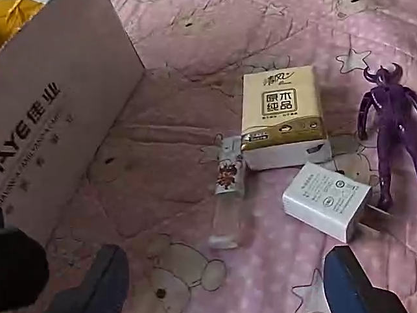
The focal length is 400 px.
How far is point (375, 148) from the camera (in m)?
0.241
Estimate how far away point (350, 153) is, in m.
0.245
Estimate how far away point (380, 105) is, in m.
0.250
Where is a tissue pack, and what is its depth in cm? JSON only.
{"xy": [281, 111], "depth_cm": 25.2}
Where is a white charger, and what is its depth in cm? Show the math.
Position in the image: (327, 201)
Edge pixels: (311, 227), (337, 172)
Size in the image = sqrt((337 - 311)^2 + (227 - 172)^2) = 61 px
Real size ≈ 3.3 cm
Distance from the camera = focal length * real size / size in the image = 400 * 3.3 / 61 = 21.6 cm
